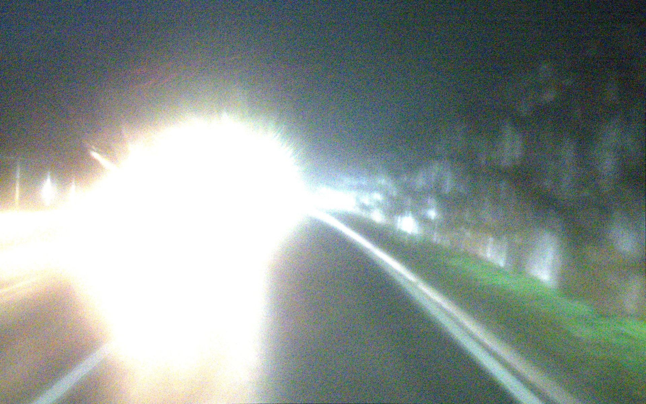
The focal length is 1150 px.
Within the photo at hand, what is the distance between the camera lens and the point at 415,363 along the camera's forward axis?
9.90m

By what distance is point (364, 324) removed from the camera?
12.6 m

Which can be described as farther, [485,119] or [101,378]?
[485,119]

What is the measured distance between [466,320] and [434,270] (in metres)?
5.90

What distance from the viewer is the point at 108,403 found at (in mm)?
7938

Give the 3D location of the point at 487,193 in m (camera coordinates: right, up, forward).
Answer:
(2.91, 0.08, 20.13)

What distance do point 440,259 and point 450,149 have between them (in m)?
6.16

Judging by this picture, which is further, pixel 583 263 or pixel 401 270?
pixel 401 270

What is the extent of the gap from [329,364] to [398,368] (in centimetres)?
63

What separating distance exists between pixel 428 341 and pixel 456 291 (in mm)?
4577

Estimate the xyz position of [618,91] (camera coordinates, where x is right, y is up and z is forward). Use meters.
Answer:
(3.26, 1.16, 12.63)

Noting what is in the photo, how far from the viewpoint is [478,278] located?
52.6 ft

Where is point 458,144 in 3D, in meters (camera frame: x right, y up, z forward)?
(3.06, 1.17, 25.65)

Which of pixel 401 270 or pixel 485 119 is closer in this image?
pixel 401 270

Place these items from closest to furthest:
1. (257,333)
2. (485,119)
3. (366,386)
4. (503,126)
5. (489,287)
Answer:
(366,386), (257,333), (489,287), (503,126), (485,119)

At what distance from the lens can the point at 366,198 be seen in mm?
52931

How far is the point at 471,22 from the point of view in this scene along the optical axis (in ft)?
157

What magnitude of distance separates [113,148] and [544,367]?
36036 millimetres

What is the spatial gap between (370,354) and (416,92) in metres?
55.2

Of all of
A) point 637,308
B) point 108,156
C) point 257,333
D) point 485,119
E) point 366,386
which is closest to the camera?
point 366,386

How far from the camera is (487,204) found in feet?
65.6

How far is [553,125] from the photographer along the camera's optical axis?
1577 cm

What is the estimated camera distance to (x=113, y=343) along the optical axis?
10800 mm
